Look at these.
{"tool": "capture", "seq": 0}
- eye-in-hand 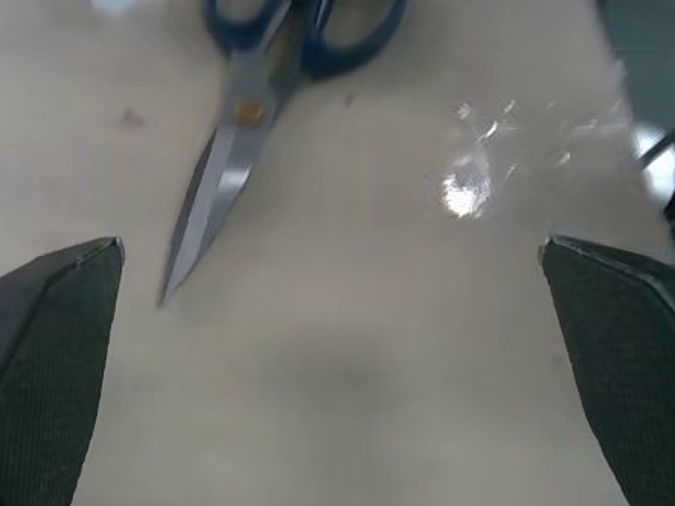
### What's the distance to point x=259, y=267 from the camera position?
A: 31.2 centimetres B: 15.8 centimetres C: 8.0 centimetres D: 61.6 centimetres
B

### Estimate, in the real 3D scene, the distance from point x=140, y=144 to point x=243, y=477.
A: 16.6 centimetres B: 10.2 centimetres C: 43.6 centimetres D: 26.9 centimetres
B

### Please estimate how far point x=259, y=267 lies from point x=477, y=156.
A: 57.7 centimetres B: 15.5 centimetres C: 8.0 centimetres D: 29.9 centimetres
C

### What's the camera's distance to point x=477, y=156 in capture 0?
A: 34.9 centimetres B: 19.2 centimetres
B

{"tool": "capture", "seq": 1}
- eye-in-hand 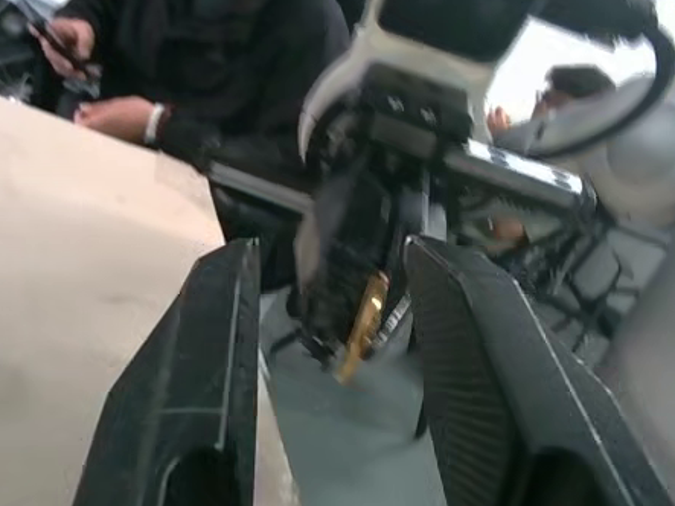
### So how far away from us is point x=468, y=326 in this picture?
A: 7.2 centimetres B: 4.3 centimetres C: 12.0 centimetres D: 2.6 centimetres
A

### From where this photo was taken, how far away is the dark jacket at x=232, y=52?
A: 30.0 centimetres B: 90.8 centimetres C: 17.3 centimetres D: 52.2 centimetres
B

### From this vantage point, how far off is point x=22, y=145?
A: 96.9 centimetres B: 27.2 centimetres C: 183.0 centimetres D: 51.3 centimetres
D

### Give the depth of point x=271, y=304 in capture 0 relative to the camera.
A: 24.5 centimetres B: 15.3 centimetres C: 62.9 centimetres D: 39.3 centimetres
B

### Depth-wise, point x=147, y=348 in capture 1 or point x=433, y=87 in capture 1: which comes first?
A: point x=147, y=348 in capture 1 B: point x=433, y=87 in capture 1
A

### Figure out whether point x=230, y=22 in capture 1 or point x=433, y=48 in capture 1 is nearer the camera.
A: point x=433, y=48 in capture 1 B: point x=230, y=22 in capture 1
A

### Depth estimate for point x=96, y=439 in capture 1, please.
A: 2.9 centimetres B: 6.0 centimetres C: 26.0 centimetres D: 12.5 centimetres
B

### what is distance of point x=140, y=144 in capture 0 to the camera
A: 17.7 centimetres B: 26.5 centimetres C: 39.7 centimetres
A

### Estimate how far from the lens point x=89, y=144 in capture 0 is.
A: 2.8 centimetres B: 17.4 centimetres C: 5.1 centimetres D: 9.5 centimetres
B

